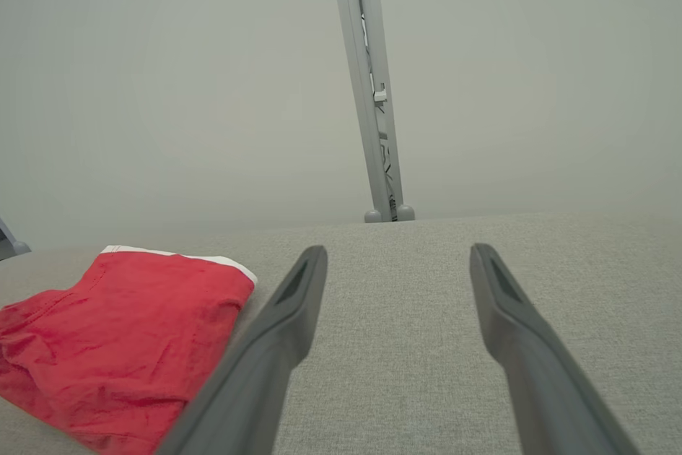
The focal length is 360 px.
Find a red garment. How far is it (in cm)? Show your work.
Location: (97, 354)
Edge pixels: (44, 421), (155, 252)
Apparent size = √((155 − 44)² + (421 − 252)²) = 202 px
Actual size ≈ 14.9 cm
Depth = focal length × actual size ÷ apparent size = 360 × 14.9 ÷ 202 = 26.6 cm
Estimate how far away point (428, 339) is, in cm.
29.2
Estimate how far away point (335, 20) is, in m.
0.618
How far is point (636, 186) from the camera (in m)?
0.730
